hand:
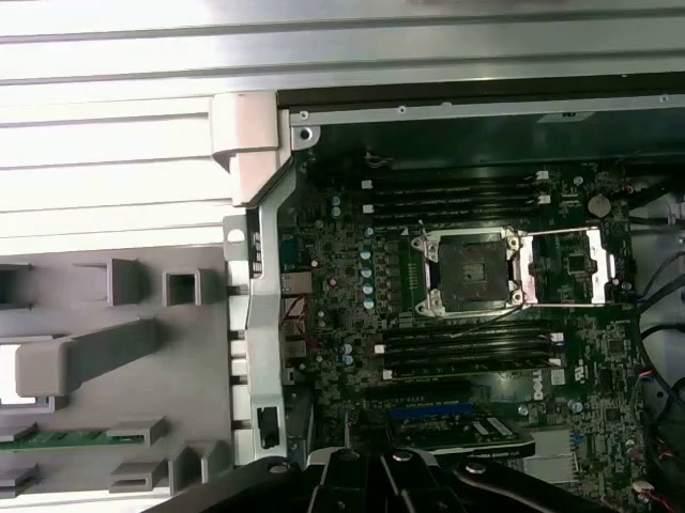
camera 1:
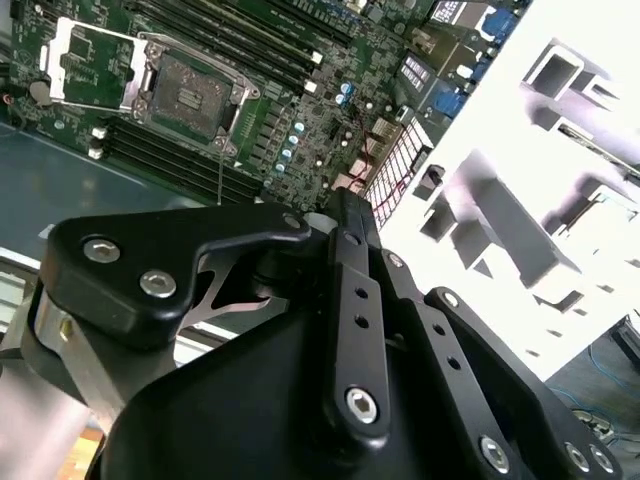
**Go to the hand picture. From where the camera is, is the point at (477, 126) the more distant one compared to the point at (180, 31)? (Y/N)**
N

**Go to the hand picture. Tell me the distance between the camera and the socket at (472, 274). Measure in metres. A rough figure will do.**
0.36

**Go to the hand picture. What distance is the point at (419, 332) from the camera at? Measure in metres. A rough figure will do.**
0.36

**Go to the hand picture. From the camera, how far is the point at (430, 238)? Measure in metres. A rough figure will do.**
0.36

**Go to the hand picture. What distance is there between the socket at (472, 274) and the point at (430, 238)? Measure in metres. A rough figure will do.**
0.05

